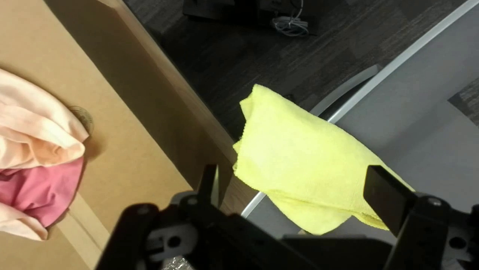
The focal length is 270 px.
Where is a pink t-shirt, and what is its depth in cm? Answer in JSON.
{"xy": [44, 187], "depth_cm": 39.6}
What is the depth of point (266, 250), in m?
0.080
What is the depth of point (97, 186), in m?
0.410
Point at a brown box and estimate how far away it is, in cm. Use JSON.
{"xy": [120, 131], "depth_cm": 39.2}
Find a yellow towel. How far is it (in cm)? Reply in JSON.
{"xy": [307, 161], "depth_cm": 26.4}
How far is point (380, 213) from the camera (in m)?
0.143
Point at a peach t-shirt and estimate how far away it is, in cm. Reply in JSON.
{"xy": [33, 127], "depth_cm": 36.7}
